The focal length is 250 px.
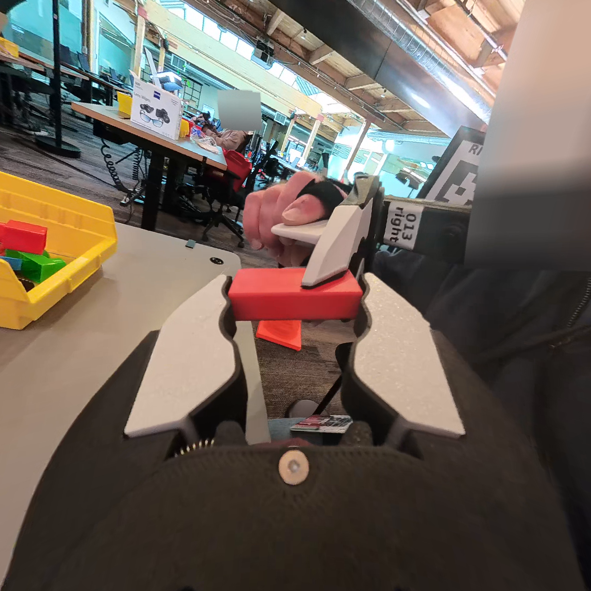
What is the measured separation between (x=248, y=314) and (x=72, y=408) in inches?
10.34

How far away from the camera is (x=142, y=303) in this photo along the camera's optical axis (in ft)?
1.32

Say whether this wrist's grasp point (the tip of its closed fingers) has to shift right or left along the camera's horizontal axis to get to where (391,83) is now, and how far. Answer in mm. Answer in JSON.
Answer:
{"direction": "right", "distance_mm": 1458}

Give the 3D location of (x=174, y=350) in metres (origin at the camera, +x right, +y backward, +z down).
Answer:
(-0.039, -0.080, 0.018)

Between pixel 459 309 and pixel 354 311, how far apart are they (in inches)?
9.68

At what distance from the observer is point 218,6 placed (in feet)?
16.23

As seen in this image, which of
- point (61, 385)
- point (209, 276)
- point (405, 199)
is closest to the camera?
point (405, 199)

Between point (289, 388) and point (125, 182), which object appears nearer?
point (289, 388)

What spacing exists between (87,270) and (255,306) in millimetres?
378

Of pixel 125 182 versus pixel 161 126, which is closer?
pixel 161 126

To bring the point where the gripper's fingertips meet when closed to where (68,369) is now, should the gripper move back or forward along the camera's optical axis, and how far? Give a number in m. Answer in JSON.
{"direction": "forward", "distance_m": 0.133}

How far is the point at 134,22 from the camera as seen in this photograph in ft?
16.27

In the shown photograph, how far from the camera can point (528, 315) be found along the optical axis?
239mm

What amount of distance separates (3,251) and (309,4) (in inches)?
172.94

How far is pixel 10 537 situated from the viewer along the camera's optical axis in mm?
172

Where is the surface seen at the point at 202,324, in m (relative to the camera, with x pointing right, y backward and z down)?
(-0.034, -0.091, 0.011)

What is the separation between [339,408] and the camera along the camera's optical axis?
1334 mm

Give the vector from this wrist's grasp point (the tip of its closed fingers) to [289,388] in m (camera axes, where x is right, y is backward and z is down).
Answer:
(-0.030, -1.154, 0.497)

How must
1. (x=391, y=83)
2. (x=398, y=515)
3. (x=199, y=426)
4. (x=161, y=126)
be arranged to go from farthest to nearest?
(x=391, y=83)
(x=161, y=126)
(x=199, y=426)
(x=398, y=515)

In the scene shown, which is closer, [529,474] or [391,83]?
[529,474]

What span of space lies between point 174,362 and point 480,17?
5.31m

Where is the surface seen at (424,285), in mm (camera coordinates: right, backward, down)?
(186, -360, -15)

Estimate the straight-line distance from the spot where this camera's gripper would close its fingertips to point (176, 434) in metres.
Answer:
0.10

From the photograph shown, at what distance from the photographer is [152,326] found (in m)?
0.37

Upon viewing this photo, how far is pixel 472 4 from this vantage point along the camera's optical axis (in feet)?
9.65

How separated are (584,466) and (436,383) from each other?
219 millimetres

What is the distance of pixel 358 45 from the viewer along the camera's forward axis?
11.077 ft
